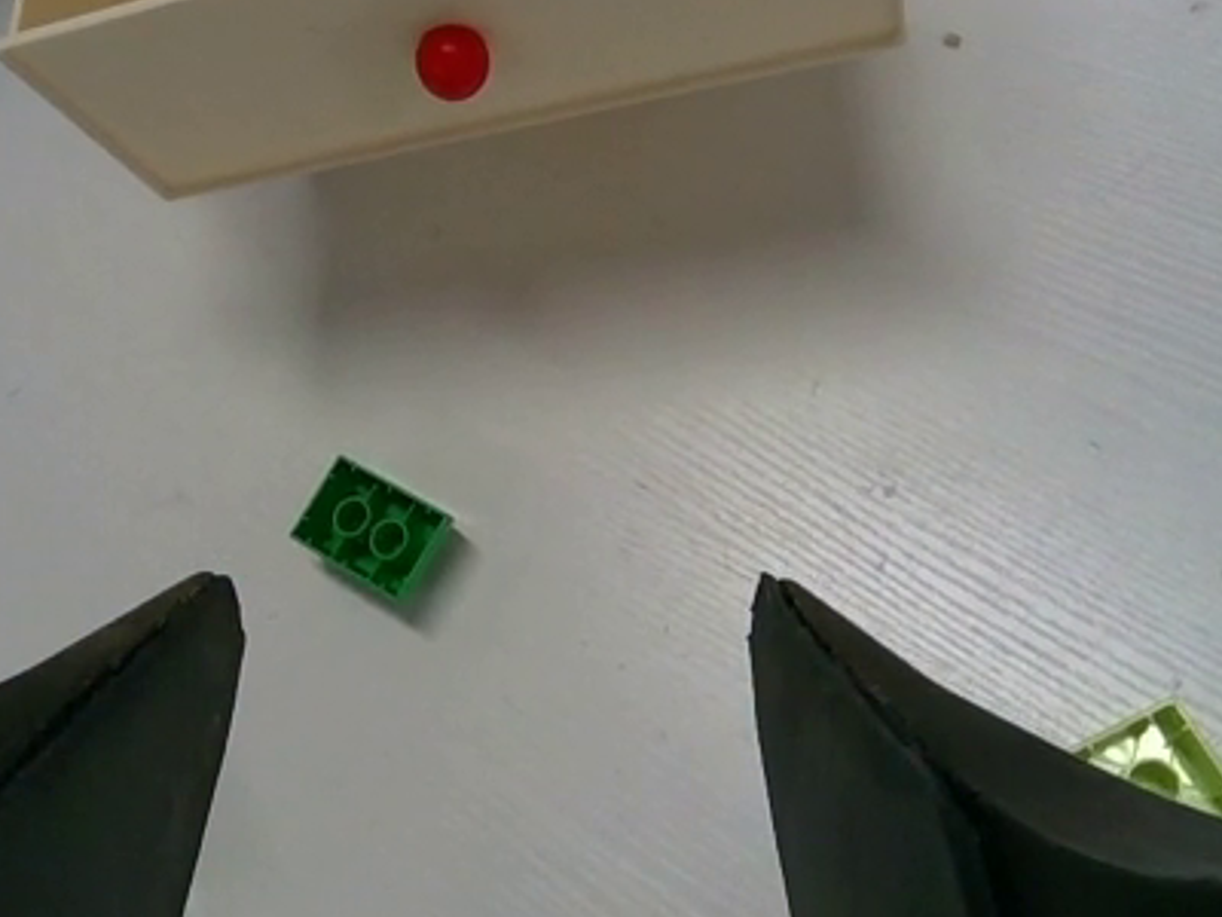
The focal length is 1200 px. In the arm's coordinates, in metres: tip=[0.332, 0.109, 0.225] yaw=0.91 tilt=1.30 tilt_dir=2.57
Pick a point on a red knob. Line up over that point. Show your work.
Red knob: at (453, 56)
Going straight down, the gripper lands at: (760, 810)
Error right in the picture ≈ -0.046 m
Error up in the picture ≈ 0.170 m
Picture right, in the arm's axes = (cos(yaw), sin(yaw)) = (cos(0.91), sin(0.91)) = (0.614, 0.790)
Picture up, in the arm's axes = (-sin(yaw), cos(yaw)) = (-0.790, 0.614)
Move = error right * picture right + error up * picture up = -0.046 * (0.614, 0.790) + 0.170 * (-0.790, 0.614) = (-0.163, 0.068) m
Target = tip + move = (0.332, 0.109) + (-0.163, 0.068) = (0.169, 0.177) m
Distance to move = sqrt((-0.163)^2 + 0.068^2) = 0.177 m
Lined up before the move (within 0.02 m)? 0.177 >= 0.02, so no
